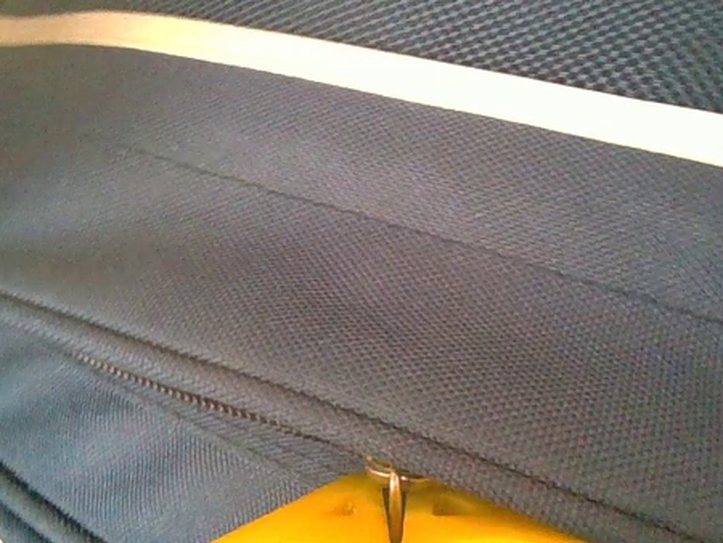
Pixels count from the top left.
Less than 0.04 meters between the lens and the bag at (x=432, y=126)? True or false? false
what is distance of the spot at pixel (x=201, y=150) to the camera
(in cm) The camera is 11.5 centimeters from the spot at pixel (x=201, y=150).
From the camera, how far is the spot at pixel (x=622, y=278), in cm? That's 8.9 centimeters.
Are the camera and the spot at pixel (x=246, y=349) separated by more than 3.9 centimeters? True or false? true
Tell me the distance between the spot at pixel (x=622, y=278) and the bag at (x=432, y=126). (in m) It comes to 0.038 meters.
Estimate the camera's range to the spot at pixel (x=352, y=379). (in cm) Around 8.8 centimeters.
